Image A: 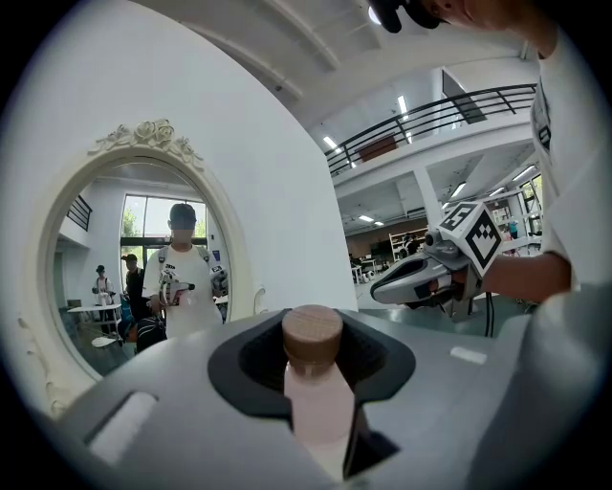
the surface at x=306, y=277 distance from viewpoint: 57.8cm.
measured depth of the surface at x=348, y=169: 263.8cm.
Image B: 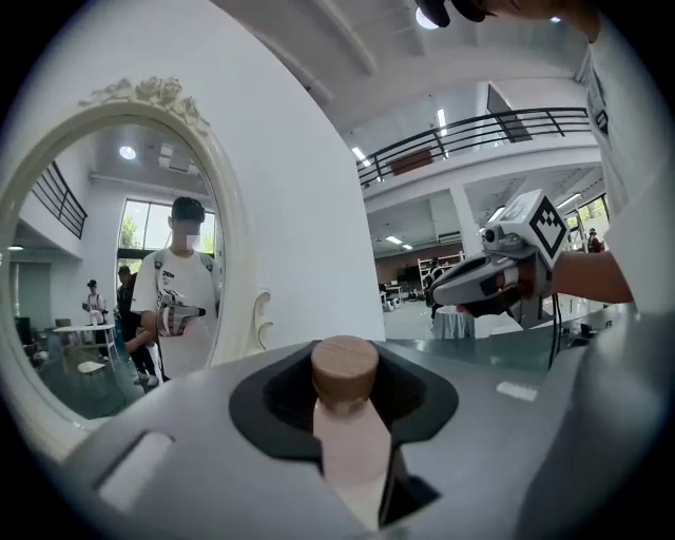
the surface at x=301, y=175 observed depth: 48.7cm.
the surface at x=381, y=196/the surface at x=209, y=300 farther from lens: The surface at x=381, y=196.
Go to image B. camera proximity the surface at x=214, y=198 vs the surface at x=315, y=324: The surface at x=214, y=198.
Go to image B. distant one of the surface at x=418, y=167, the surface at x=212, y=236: The surface at x=418, y=167.
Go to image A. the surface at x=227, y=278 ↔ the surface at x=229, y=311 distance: 8.4cm.
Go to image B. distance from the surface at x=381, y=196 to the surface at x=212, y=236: 285.5cm.
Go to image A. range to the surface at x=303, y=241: 60.6cm.
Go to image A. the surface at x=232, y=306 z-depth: 31.8cm.
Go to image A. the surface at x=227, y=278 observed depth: 33.0cm.
